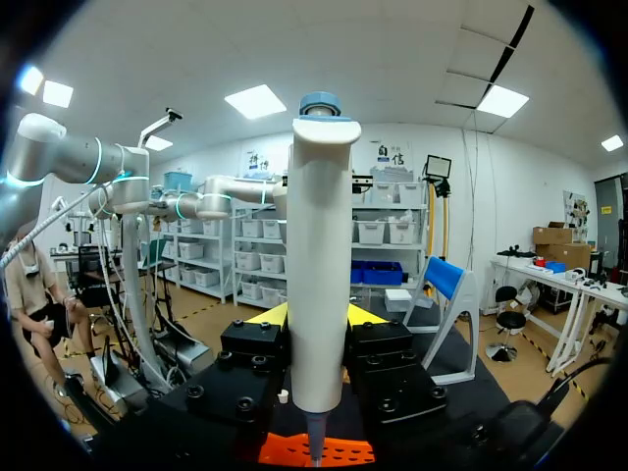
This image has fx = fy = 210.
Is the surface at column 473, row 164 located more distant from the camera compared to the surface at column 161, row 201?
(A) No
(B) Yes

B

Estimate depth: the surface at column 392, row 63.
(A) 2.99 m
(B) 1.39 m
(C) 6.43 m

B

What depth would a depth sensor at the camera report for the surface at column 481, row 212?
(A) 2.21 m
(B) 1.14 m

A

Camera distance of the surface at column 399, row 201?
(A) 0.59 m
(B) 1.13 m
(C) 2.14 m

C

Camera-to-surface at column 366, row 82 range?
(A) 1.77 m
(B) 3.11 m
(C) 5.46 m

A

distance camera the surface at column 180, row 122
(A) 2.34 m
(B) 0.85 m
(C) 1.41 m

A

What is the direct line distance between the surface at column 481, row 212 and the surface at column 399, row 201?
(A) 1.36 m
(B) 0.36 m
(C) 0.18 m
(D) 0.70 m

A

